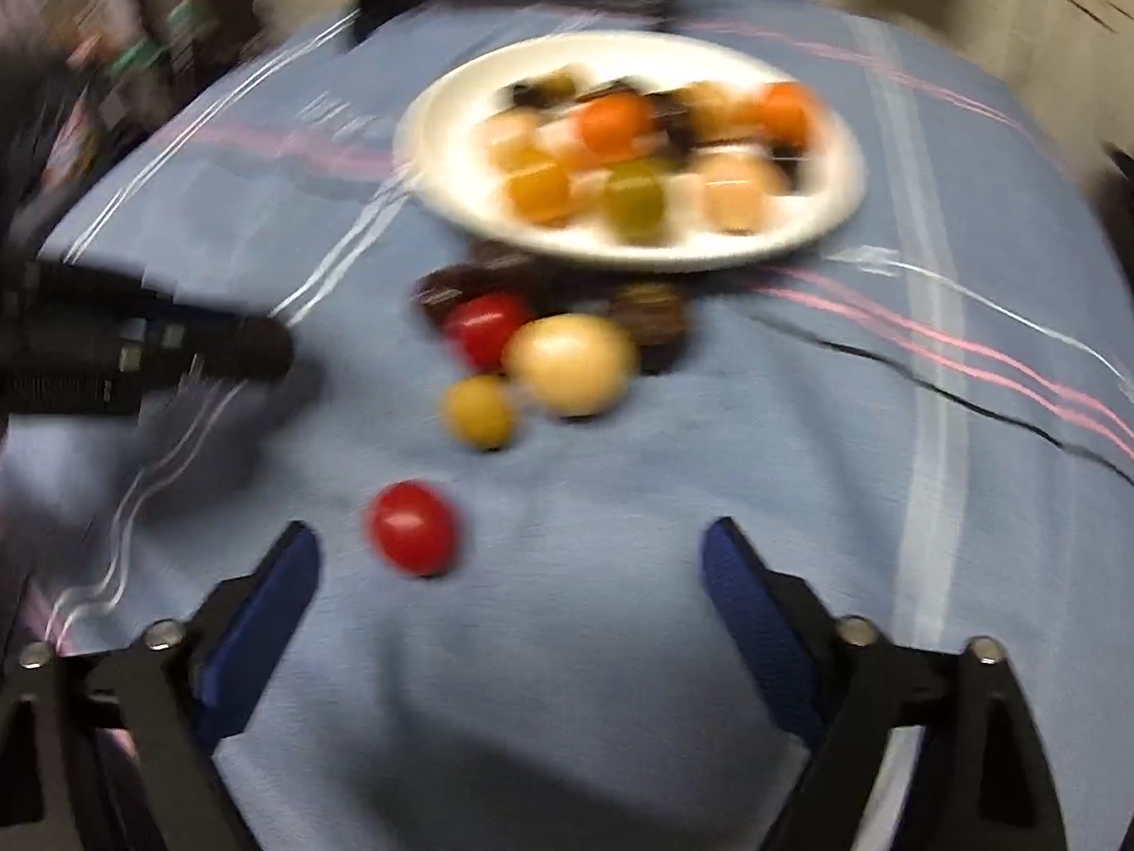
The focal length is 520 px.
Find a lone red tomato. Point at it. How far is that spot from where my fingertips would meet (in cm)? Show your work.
Where the fingertips would meet: pixel (518, 526), depth: about 12.9 cm
Lone red tomato: pixel (414, 527), depth: about 15.8 cm
Ahead = object depth - fingertip depth = 15.8 - 12.9 = 2.9 cm
Right of the fingertips: about -3.2 cm
Down from the fingertips: about 0.9 cm
Distance = sqrt(ahead^2 + right^2 + down^2) = sqrt(2.9^2 + (-3.2)^2 + 0.9^2) = 4.4 cm
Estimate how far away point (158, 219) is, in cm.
32.6
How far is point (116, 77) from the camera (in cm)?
134.8
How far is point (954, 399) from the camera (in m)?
0.167
